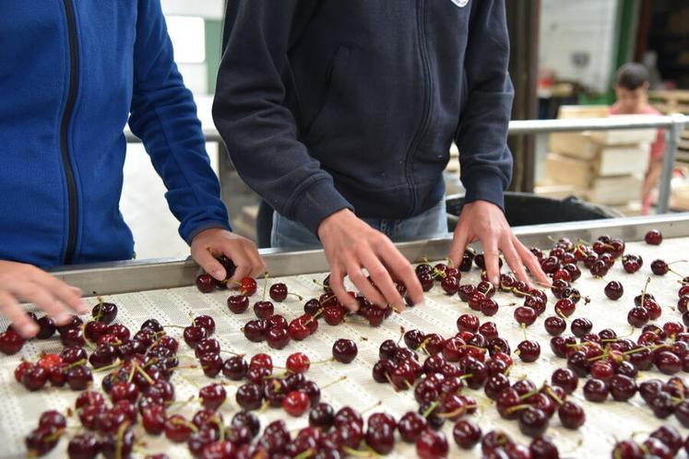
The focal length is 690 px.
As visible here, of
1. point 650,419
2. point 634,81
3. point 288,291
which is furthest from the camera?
point 634,81

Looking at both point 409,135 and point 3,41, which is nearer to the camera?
point 3,41

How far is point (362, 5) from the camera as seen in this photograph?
1467mm

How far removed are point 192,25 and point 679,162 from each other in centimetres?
492

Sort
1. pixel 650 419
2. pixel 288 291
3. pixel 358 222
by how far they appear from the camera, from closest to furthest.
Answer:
1. pixel 650 419
2. pixel 358 222
3. pixel 288 291

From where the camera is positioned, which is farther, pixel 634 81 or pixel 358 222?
pixel 634 81

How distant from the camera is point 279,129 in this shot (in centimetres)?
139

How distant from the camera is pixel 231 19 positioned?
1451 millimetres

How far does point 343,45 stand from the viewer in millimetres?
1508

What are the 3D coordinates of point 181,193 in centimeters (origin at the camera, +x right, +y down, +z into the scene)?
(-38, -8, 158)

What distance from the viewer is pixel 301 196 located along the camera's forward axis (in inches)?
51.6

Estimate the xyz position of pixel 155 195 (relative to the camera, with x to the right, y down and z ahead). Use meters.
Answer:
(-1.18, -0.21, 4.27)

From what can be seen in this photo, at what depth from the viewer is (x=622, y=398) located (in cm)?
103

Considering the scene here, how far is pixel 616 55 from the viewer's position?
460 inches

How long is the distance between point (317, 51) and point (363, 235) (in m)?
0.53

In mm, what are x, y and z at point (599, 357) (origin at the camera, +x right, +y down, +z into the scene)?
(415, 207, 1112)

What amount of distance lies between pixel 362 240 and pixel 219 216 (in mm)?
486

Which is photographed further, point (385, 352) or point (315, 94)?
point (315, 94)

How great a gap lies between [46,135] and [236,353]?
0.58 meters

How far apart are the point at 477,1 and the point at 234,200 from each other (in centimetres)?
286

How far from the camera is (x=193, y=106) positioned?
1632 millimetres

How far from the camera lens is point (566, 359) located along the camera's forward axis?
1168 millimetres

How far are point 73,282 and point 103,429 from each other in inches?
22.1
